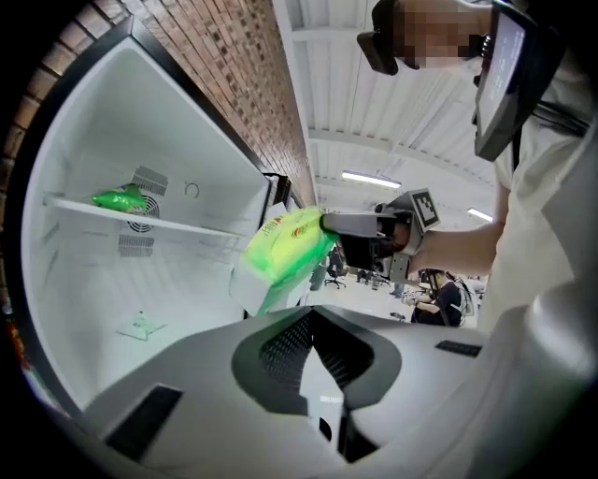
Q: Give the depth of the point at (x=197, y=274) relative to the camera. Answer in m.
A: about 0.337 m
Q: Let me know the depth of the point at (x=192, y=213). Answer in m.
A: about 0.338 m
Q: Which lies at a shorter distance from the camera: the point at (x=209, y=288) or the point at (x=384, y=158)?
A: the point at (x=209, y=288)
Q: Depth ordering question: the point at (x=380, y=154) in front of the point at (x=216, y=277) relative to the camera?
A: no
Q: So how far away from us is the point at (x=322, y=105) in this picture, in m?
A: about 1.589 m
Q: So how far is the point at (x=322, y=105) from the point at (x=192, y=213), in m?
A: about 2.264 m
